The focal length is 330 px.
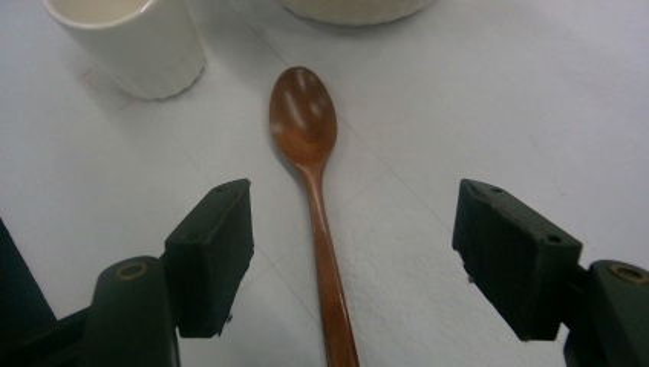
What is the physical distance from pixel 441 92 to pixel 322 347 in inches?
7.04

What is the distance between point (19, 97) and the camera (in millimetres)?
226

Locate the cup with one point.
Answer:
[130, 40]

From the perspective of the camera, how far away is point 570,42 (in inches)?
9.58

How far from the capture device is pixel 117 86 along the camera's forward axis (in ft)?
0.750

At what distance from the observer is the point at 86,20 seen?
0.189 meters

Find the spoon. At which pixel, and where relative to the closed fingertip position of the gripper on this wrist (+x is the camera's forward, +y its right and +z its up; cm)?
(313, 175), offset (8.8, -1.5, 1.1)

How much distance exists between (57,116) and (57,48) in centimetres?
5.8

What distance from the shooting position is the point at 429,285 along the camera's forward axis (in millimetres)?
188

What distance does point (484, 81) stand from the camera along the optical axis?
0.759 feet

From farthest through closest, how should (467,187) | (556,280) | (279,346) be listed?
(279,346)
(467,187)
(556,280)

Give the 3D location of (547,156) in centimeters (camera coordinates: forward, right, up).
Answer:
(21.4, 14.5, 1.7)

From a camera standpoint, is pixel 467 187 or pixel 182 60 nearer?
pixel 467 187

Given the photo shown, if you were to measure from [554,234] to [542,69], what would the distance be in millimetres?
219

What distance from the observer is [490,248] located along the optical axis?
8.3cm

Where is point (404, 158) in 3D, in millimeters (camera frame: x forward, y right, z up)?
(212, 52, 16)

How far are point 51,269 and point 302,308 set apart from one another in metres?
0.146

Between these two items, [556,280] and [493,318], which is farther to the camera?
[493,318]

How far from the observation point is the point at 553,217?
0.202m
